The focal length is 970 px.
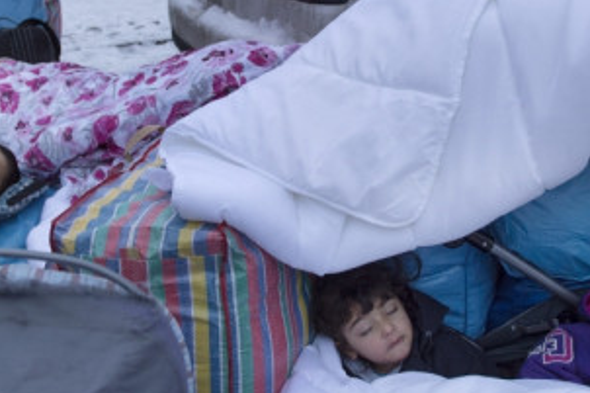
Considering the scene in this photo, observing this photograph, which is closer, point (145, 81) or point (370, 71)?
point (370, 71)

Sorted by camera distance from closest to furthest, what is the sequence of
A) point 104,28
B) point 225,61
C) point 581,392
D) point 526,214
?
point 581,392 → point 526,214 → point 225,61 → point 104,28

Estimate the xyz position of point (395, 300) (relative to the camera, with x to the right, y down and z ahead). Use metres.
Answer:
(0.24, 0.24, 2.32)

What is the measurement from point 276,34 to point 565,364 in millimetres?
2127

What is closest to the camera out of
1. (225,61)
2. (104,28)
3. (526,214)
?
(526,214)

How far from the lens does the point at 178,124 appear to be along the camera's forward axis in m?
2.31

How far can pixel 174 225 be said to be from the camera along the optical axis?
2114 mm

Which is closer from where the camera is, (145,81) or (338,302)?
(338,302)

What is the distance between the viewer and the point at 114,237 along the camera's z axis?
6.89 ft

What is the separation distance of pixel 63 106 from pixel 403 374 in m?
1.73

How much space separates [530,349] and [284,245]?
0.74 meters

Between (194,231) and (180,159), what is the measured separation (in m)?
0.21

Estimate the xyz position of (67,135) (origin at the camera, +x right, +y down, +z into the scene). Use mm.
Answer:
(-743, -200, 3165)

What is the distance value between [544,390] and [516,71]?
2.26 feet

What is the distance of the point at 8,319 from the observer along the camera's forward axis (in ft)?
4.72

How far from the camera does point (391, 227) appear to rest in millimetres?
2123

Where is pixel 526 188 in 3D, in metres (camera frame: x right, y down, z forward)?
(0.51, -0.02, 2.13)

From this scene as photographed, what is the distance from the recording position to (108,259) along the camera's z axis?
2.08 meters

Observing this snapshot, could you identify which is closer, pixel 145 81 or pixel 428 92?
pixel 428 92

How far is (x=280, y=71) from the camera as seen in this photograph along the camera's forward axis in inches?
92.2

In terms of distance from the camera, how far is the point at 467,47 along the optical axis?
6.88ft

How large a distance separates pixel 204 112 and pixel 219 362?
0.58 m

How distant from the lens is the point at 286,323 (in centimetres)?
223
